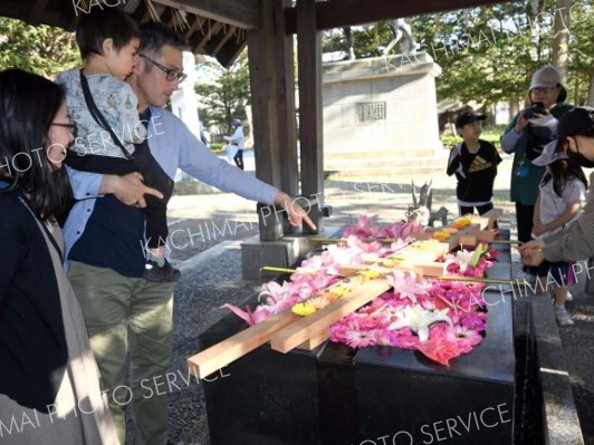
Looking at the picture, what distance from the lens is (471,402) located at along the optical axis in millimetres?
1512

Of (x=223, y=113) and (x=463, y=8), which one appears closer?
(x=463, y=8)

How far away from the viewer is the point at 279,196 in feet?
7.95

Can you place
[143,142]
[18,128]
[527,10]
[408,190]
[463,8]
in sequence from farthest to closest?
[527,10] → [408,190] → [463,8] → [143,142] → [18,128]

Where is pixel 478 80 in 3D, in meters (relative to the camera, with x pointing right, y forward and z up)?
(7.74, 20.34, 6.05)

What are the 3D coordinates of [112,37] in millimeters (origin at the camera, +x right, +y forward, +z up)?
(-682, 1768, 684)

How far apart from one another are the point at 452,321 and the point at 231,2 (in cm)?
367

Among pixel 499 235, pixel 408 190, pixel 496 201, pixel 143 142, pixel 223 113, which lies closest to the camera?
pixel 143 142

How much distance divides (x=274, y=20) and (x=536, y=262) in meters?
3.57

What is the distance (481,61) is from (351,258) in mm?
20309

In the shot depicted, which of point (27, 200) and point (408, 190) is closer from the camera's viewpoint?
point (27, 200)

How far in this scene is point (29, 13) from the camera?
3220 millimetres

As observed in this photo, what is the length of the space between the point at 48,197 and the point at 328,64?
43.6 ft

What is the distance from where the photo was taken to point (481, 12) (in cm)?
2018

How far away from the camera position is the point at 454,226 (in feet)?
10.6

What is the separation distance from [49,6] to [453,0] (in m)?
3.37

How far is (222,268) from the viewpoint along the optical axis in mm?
5817

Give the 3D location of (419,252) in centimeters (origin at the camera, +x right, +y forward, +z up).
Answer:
(66, 257, -16)

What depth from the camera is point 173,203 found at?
1146 cm

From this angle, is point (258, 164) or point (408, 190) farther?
point (408, 190)

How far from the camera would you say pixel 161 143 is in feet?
6.85

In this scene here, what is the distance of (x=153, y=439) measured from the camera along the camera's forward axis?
2277 millimetres

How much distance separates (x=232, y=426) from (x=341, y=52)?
23.5m
